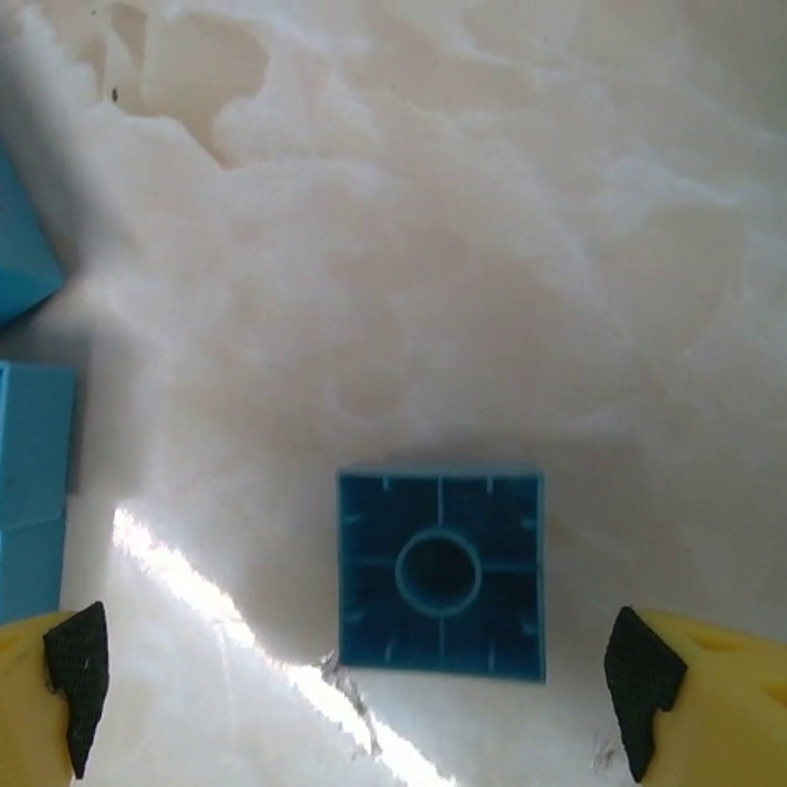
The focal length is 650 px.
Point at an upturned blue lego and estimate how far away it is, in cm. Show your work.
Position in the image: (441, 569)
Edges: (340, 573), (541, 573)
Apparent size = 541 - 340 = 201 px
Real size ~ 3.2 cm
Distance = focal length * real size / apparent size = 650 * 3.2 / 201 = 10.3 cm
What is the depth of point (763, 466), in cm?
11.0
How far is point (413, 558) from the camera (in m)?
0.103
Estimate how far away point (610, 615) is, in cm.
11.5
